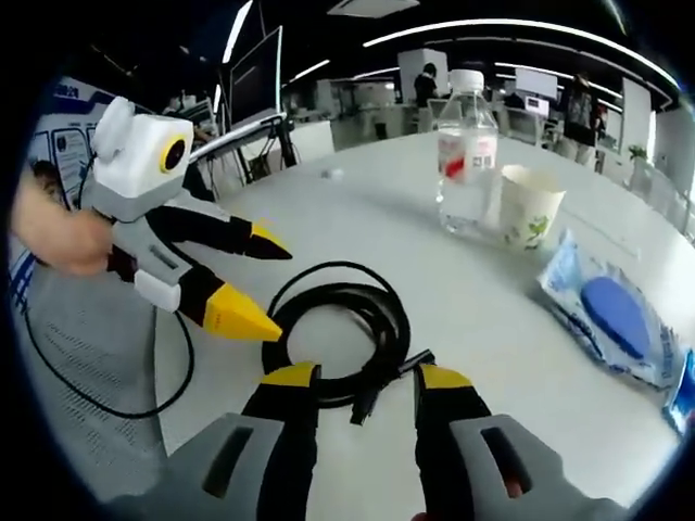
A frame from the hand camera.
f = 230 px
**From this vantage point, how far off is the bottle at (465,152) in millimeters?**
about 174 mm

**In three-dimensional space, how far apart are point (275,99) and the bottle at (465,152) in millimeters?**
about 439 mm

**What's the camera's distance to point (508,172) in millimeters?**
about 181 mm

